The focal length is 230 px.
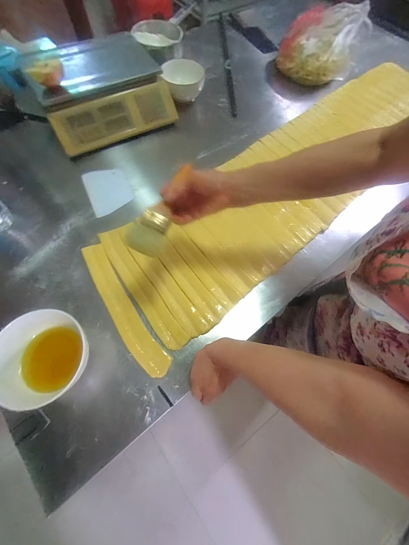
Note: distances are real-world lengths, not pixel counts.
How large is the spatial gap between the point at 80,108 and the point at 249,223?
0.538 m

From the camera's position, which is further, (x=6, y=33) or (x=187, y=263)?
(x=6, y=33)

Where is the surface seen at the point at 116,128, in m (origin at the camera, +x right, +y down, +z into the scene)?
(-0.248, -0.406, 0.651)

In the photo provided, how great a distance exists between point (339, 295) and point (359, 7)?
1012mm

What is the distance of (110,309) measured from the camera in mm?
479

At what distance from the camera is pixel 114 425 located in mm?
400

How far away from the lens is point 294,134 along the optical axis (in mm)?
711

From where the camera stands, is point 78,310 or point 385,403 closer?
point 385,403

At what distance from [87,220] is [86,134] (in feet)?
0.839

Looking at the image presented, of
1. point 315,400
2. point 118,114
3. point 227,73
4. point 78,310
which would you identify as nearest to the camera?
point 315,400

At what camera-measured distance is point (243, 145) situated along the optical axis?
27.51 inches

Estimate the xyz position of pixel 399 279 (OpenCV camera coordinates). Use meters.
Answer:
(0.169, 0.006, 0.199)

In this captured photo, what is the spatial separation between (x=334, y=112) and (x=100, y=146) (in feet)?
2.481

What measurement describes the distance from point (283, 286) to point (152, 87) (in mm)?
639

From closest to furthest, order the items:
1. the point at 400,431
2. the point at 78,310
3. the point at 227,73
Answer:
1. the point at 400,431
2. the point at 78,310
3. the point at 227,73

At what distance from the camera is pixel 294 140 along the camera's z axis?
704mm

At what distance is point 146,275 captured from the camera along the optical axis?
1.653ft

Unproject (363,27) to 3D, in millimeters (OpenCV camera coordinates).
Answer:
(548, -846, 795)

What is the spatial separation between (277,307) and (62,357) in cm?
42.9

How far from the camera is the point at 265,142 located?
0.688 metres

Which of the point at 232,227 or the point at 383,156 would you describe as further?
the point at 232,227

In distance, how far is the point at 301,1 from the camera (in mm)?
1043

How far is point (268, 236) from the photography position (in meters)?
0.551
